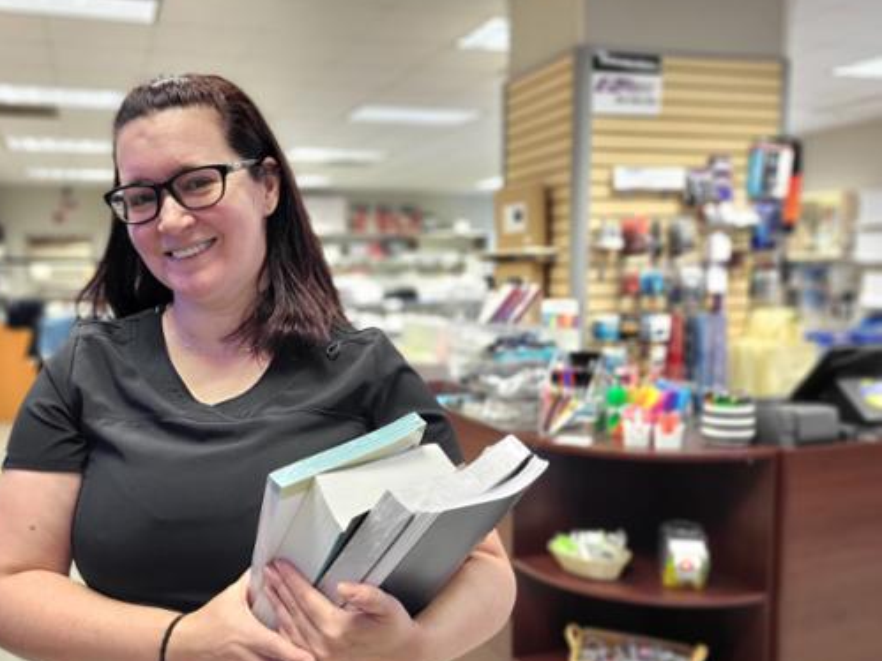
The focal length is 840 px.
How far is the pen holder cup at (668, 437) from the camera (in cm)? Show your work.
Edge pixels: (652, 437), (684, 437)
Actual size ≈ 9.9 cm
Apparent size = 684 − 652 = 32 px
Distance from the camera = focal length × actual size / apparent size = 840 × 9.9 / 32 = 259.9 cm
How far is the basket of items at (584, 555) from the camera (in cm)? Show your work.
Edge pixels: (548, 552), (632, 552)
Actual size ≈ 28.1 cm
Apparent size = 632 − 548 = 84 px
Distance from the camera = focal length × actual size / apparent size = 840 × 28.1 / 84 = 281.0 cm
